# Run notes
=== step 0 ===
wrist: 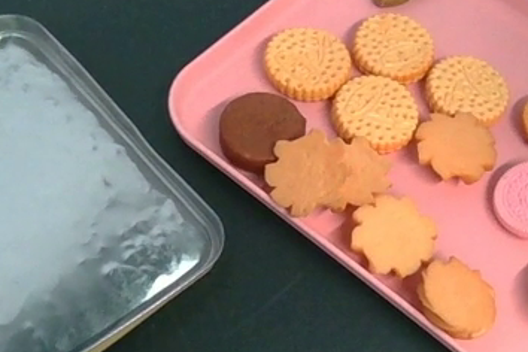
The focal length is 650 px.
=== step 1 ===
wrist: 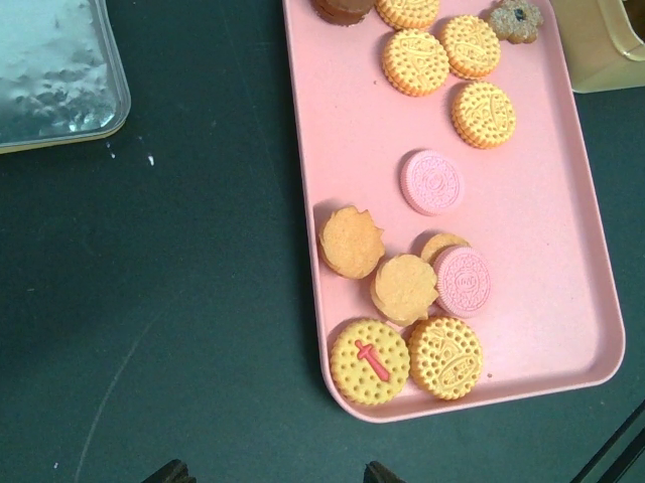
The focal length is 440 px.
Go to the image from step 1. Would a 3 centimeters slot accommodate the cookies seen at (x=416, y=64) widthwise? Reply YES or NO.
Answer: NO
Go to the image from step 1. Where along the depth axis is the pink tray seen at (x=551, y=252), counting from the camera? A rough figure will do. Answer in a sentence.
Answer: The pink tray seen at (x=551, y=252) is at a depth of 30 centimeters.
